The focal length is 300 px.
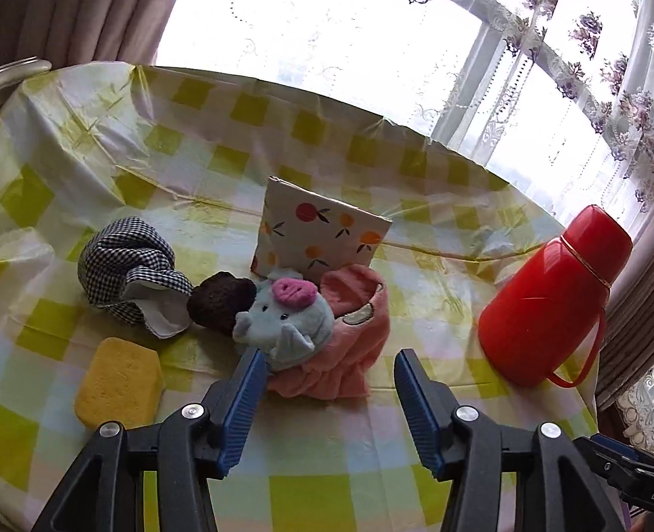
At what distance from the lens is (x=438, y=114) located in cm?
62.5

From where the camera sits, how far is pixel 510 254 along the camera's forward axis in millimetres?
480

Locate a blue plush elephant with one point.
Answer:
[284,324]

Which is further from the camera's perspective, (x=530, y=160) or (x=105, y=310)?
(x=530, y=160)

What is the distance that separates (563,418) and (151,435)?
0.447 metres

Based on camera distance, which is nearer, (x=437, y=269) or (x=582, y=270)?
(x=582, y=270)

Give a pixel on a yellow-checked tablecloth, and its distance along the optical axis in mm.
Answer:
[90,145], 255 mm

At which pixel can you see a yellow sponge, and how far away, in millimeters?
[120,381], 141 millimeters

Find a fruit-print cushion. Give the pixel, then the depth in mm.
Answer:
[318,237], 266 mm

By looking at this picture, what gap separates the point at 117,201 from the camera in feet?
0.963

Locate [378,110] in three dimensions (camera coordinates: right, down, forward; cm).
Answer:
(11.4, -34.4, 59.2)

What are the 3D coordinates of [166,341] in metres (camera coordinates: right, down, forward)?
(-0.126, 0.058, 0.206)

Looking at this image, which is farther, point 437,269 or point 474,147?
point 474,147

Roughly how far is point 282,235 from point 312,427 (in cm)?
16.4

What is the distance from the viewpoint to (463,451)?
0.062 meters

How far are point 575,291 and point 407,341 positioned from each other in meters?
0.197

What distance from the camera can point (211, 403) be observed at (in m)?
0.079

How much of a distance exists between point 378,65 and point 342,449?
653 millimetres

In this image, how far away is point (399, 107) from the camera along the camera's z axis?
59.4cm

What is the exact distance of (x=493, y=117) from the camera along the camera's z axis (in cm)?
55.8

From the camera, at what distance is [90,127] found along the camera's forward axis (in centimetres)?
25.5
